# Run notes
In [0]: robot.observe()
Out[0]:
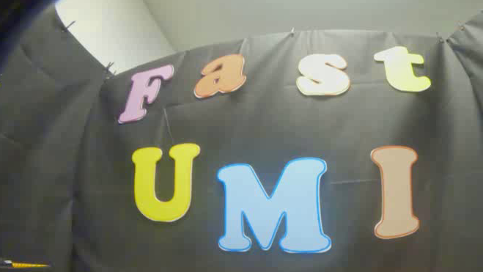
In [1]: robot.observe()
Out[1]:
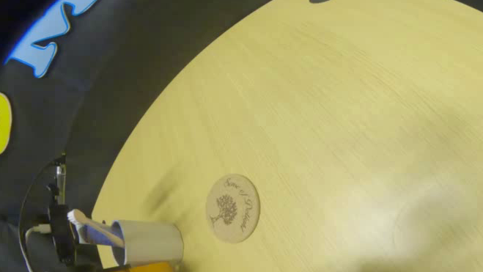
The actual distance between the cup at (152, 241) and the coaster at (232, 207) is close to 141 mm.
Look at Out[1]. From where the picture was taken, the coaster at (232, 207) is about 301 mm away.
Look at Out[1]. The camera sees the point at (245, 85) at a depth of 397 mm.
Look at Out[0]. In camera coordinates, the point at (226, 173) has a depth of 712 mm.
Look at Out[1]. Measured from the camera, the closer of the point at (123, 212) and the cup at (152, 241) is the cup at (152, 241).
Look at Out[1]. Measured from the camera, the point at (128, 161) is 633 mm away.
